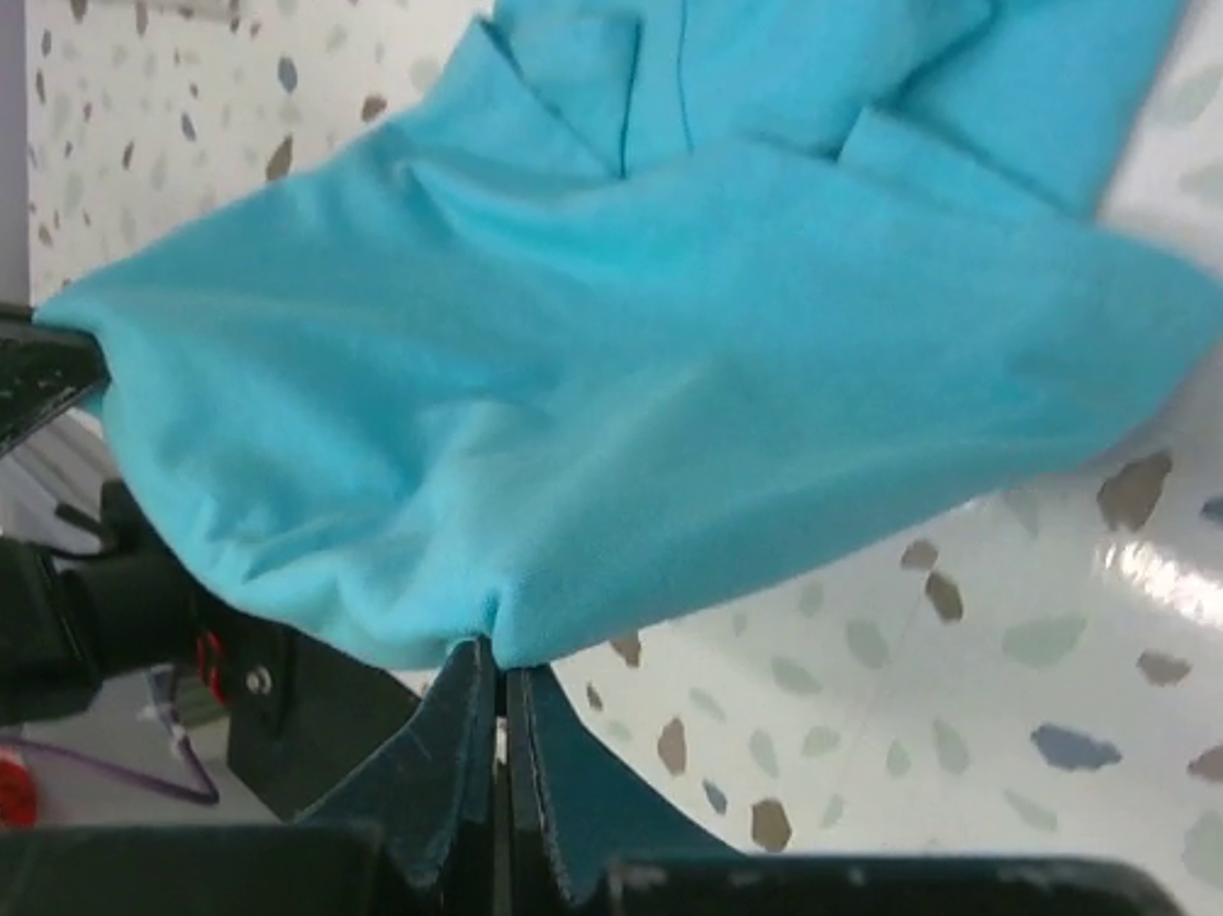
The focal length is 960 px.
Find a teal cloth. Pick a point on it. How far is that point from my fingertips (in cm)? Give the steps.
Where the fingertips would meet: at (502, 661), depth: about 14.9 cm
Teal cloth: at (722, 276), depth: about 25.4 cm
Ahead = object depth - fingertip depth = 25.4 - 14.9 = 10.5 cm
Right of the fingertips: about 5.7 cm
Down from the fingertips: about -9.0 cm
Distance = sqrt(ahead^2 + right^2 + down^2) = sqrt(10.5^2 + 5.7^2 + (-9.0)^2) = 15.0 cm
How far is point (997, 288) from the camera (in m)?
0.216
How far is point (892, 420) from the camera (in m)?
0.214
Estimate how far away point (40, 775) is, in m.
0.754
